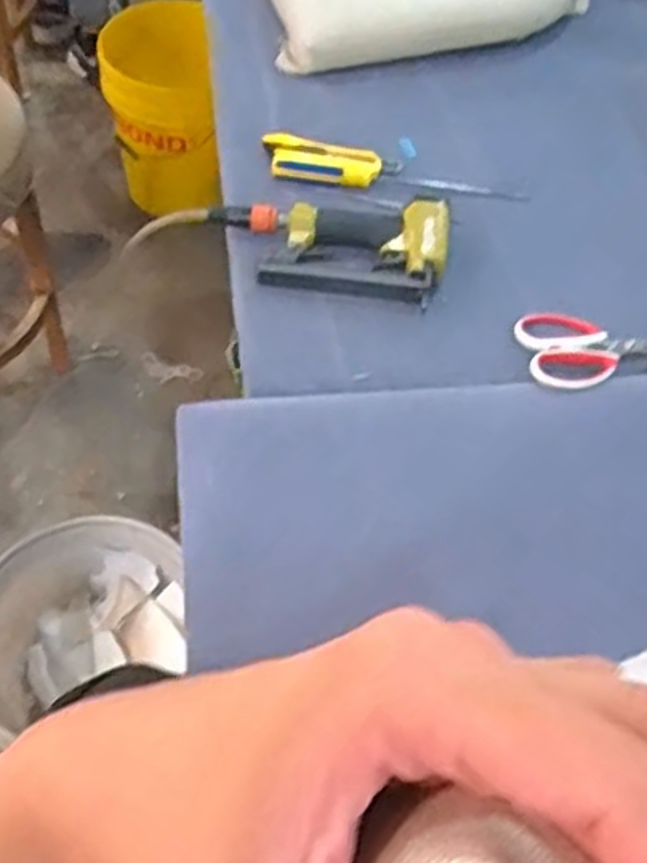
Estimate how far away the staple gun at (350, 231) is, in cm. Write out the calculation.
Edge pixels: (212, 222), (450, 213)
Real size parallel to the image plane ~ 25.4 cm
Size in the image = sqrt((450 - 212)**2 + (222 - 213)**2) = 238 px
Focal length ~ 940 px
Depth = focal length * real size / size in the image = 940 * 25.4 / 238 = 100.3 cm
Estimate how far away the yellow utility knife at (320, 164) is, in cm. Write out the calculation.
Edge pixels: (262, 143), (395, 170)
Real size parallel to the image plane ~ 15.6 cm
Size in the image = sqrt((395 - 262)**2 + (170 - 143)**2) = 136 px
Depth = focal length * real size / size in the image = 940 * 15.6 / 136 = 107.8 cm
